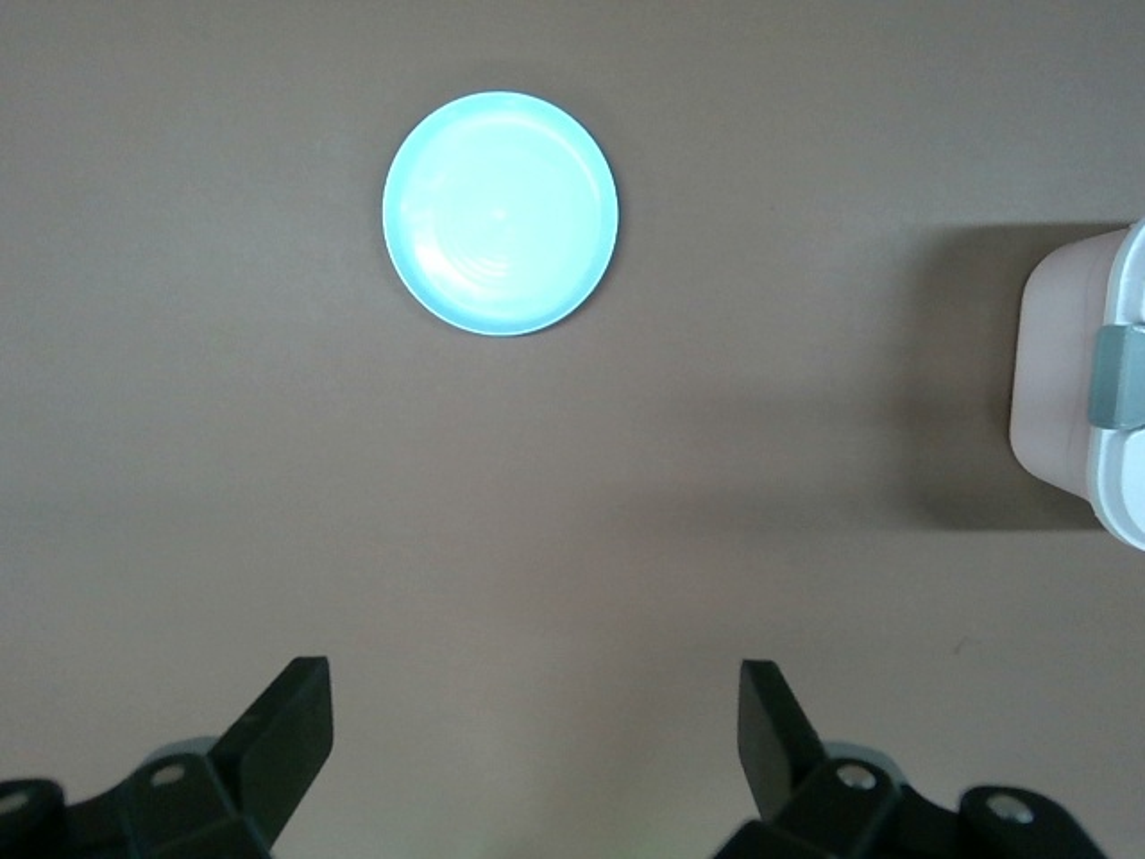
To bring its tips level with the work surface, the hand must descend 16.9in.
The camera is 22.9in above the work surface.
